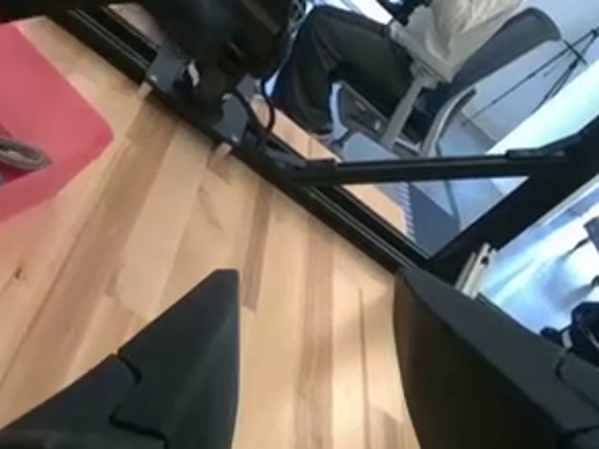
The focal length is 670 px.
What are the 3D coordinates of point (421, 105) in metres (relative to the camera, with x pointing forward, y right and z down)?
(2.471, 0.448, -0.443)

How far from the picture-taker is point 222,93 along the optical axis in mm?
713

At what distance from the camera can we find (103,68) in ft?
2.204

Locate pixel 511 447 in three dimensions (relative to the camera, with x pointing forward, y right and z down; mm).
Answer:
(71, 22, 23)

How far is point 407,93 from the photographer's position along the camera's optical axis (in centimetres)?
240.2

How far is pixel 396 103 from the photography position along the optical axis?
2429 mm

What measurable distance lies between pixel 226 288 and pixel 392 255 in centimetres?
73.9

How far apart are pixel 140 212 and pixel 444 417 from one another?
0.502 metres

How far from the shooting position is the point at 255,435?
1.613 feet

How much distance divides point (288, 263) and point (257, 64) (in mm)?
211

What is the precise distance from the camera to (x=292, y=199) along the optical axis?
0.773 metres

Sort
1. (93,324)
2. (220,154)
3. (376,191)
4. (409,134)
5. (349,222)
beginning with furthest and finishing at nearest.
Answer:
(409,134)
(376,191)
(349,222)
(220,154)
(93,324)

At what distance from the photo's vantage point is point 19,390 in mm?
383

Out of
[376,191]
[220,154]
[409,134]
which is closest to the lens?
[220,154]

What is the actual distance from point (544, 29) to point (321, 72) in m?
0.825

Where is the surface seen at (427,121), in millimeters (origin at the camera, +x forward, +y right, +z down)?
(2488, 473, -384)

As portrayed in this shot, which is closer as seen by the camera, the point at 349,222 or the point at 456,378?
the point at 456,378

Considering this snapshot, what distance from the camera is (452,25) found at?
224.4 centimetres

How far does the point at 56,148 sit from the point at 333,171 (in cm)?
34.4

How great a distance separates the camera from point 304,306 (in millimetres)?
646

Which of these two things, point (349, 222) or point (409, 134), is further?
point (409, 134)

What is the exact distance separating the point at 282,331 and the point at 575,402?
53.6cm
